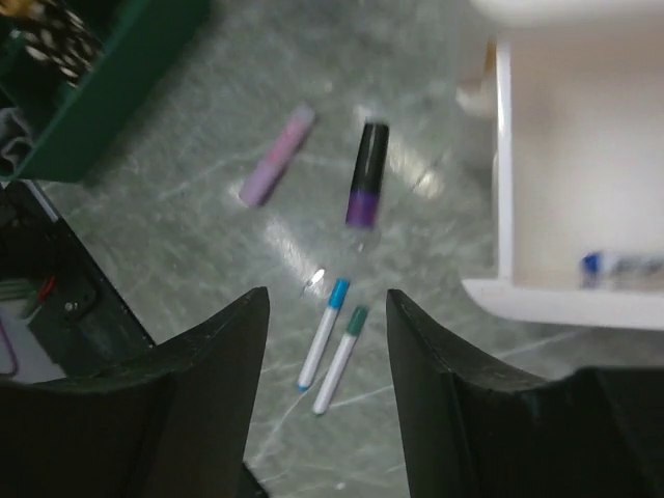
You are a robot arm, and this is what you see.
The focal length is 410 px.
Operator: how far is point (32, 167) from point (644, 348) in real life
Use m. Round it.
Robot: 0.62 m.
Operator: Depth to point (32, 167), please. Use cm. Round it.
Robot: 42 cm.
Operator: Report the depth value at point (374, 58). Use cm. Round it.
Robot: 41 cm.
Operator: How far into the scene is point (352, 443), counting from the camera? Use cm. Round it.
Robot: 41 cm.
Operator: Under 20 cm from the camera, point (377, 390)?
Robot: No.
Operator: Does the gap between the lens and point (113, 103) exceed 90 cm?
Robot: No.
